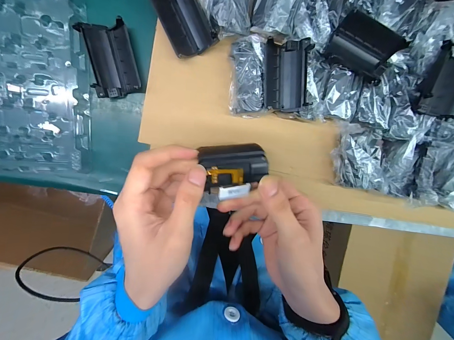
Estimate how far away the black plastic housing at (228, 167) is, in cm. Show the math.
Edges: (198, 163), (264, 151)
True size ≈ 6.5 cm
Size in the image = √((264 − 198)² + (163 − 151)²) = 67 px
Focal length ≈ 210 px
Distance = focal length × true size ÷ size in the image = 210 × 6.5 ÷ 67 = 20.4 cm
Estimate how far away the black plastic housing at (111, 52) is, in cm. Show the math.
Edges: (98, 24), (122, 97)
True size ≈ 8.2 cm
Size in the image = √((122 − 98)² + (97 − 24)²) = 77 px
Distance = focal length × true size ÷ size in the image = 210 × 8.2 ÷ 77 = 22.4 cm
